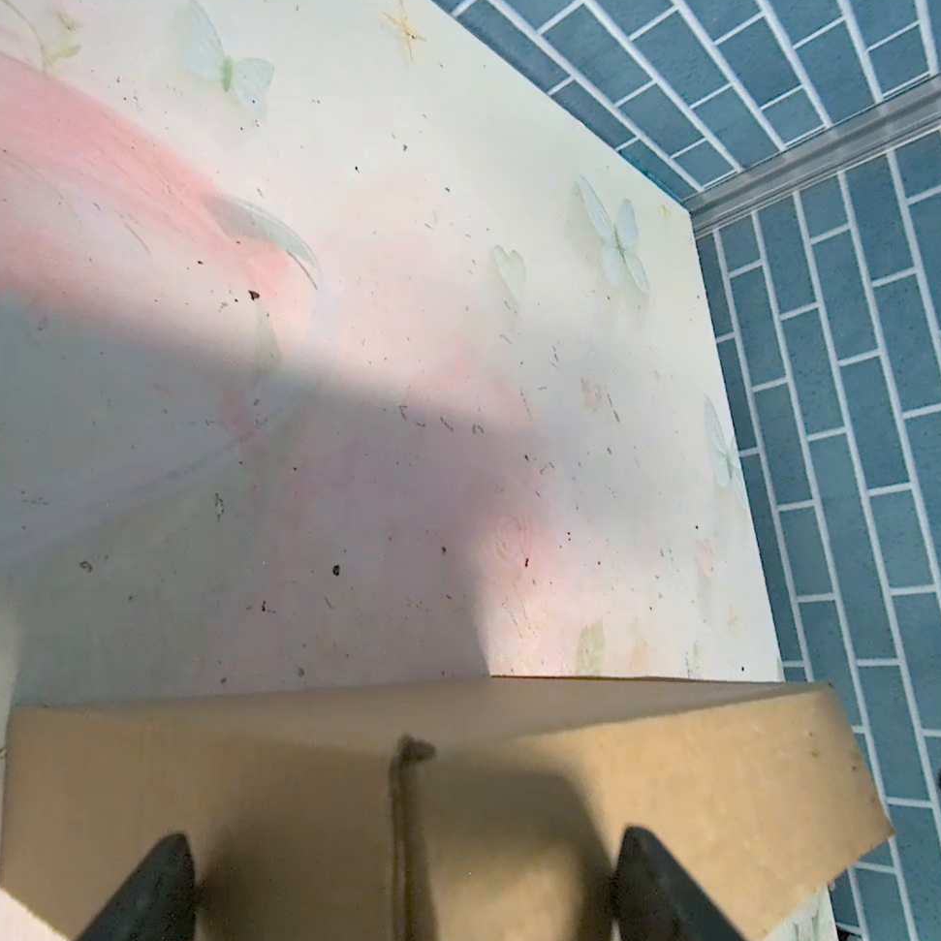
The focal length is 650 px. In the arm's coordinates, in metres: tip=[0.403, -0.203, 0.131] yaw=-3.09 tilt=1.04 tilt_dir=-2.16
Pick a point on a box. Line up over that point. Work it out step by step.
Box: pixel (408, 823)
Where the gripper would land: (393, 862)
Error right in the image: about -0.018 m (measured in the arm's xy plane; from this camera angle, the point appears right of the landing spot)
Error up in the image: about 0.009 m
Image right, in the arm's axes = (cos(yaw), sin(yaw)) = (cos(-3.09), sin(-3.09)) = (-0.999, -0.052)
Image up, in the arm's axes = (-sin(yaw), cos(yaw)) = (0.052, -0.999)
Move = error right * image right + error up * image up = -0.018 * (-0.999, -0.052) + 0.009 * (0.052, -0.999) = (0.018, -0.008) m
Goal = tip + move = (0.403, -0.203) + (0.018, -0.008) = (0.421, -0.211) m
Distance to move = sqrt(0.018^2 + (-0.008)^2) = 0.01970 m
Lined up before moving (within 0.02 m)? 0.01970 < 0.02, so yes
